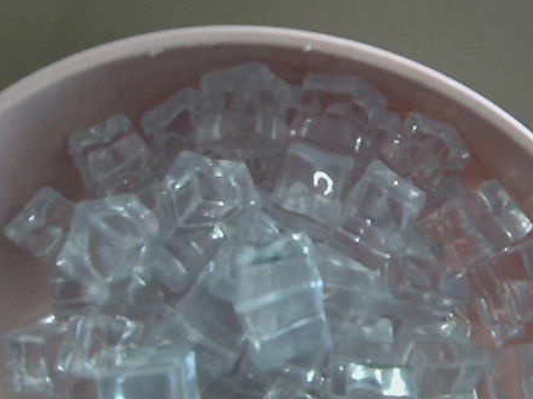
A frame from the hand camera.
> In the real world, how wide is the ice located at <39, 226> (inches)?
0.6
